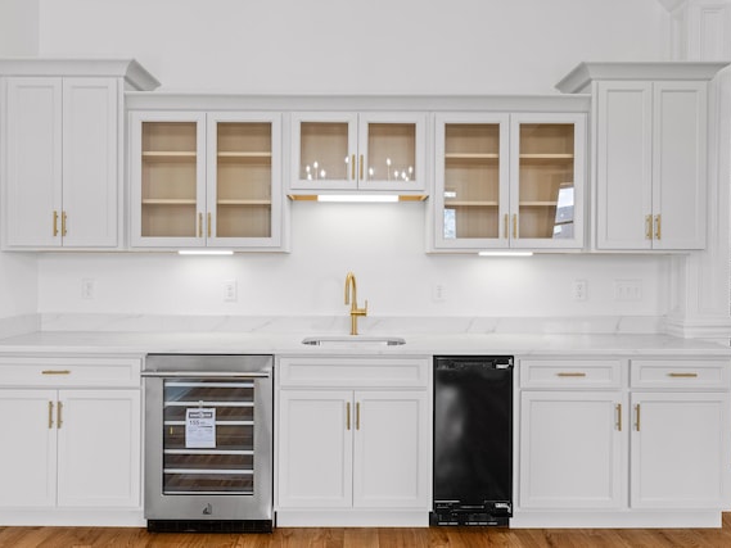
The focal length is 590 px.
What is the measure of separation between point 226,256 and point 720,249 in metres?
2.84

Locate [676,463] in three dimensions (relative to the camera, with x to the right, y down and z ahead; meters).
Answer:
(1.53, 0.94, 2.90)

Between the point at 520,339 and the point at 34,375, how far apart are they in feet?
8.16

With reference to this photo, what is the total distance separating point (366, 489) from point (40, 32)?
10.6 ft

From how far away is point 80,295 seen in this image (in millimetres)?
3545

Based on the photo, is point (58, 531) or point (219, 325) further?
point (219, 325)

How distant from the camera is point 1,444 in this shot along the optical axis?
2863 mm

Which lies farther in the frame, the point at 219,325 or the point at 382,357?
the point at 219,325

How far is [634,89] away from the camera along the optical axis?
314cm

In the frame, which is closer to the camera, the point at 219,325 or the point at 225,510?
the point at 225,510

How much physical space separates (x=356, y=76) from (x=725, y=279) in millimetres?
2427

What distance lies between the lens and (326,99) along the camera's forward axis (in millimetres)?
3162

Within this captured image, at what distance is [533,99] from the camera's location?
3.16 m

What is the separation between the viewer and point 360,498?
2875 millimetres

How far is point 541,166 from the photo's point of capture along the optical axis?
3233 mm

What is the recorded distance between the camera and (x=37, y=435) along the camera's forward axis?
287 centimetres

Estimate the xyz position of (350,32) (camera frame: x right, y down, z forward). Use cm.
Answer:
(-9, -146, 355)

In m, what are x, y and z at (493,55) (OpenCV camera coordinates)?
(0.77, -1.32, 3.55)

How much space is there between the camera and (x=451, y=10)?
3.55 meters

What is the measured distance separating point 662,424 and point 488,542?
1.03 metres

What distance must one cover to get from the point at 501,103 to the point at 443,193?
571mm
